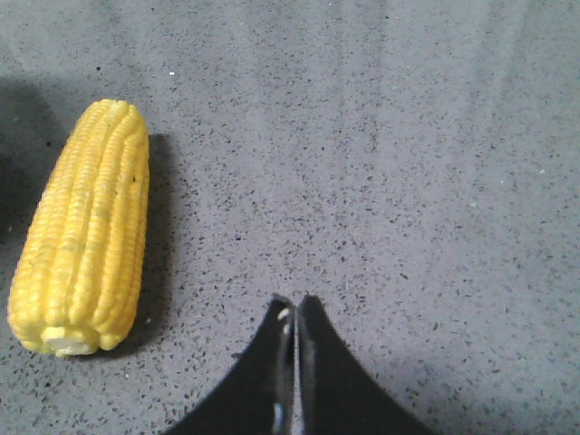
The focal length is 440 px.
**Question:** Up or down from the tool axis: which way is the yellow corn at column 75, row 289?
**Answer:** Down

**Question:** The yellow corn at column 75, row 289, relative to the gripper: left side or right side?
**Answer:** Left

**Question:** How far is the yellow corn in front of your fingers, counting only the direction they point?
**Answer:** About 0.058 m

